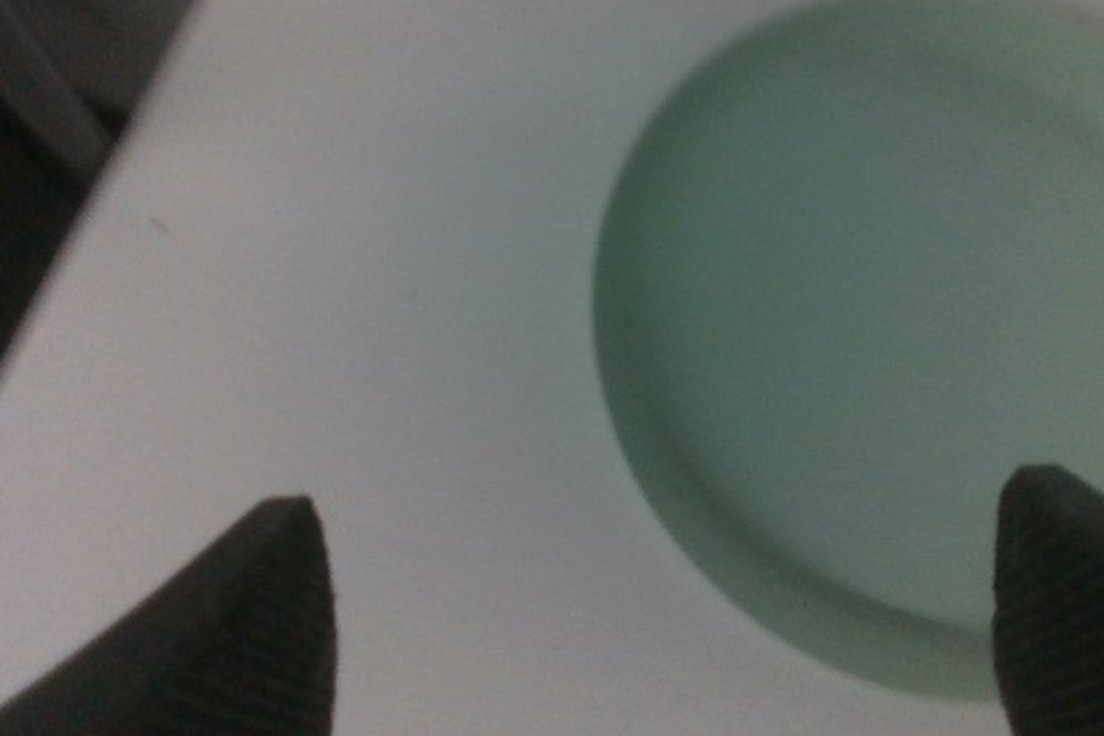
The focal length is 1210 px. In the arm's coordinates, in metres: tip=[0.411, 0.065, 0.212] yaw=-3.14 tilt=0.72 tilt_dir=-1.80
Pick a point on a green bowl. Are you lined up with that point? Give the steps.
Green bowl: pixel (954, 323)
Spot straight below the gripper: (510, 640)
Offset right in the image ≈ 0.119 m
Offset up in the image ≈ 0.080 m
Image right, in the arm's axes = (cos(yaw), sin(yaw)) = (cos(-3.14), sin(-3.14)) = (-1.000, -0.002)
Image up, in the arm's axes = (-sin(yaw), cos(yaw)) = (0.002, -1.000)
Move = offset right · image right + offset up · image up = 0.119 · (-1.000, -0.002) + 0.080 · (0.002, -1.000) = (-0.119, -0.080) m
Target = tip + move = (0.411, 0.065) + (-0.119, -0.080) = (0.292, -0.015) m
Distance to move = √((-0.119)² + (-0.080)²) = 0.143 m
Lined up (within 0.02 m)? 0.143 ≥ 0.02, so no
